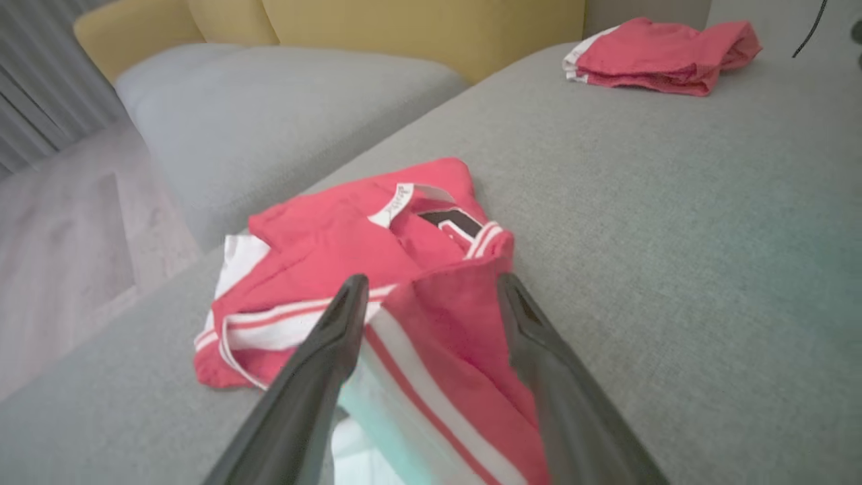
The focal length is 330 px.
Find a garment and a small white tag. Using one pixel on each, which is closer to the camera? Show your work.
Garment: at (665, 58), depth ≈ 31.8 cm
Small white tag: at (390, 211), depth ≈ 20.1 cm
Comparison: 20.1 < 31.8
Closer: small white tag
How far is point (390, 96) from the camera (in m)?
0.57
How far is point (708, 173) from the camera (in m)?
0.23
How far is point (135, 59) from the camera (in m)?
1.83
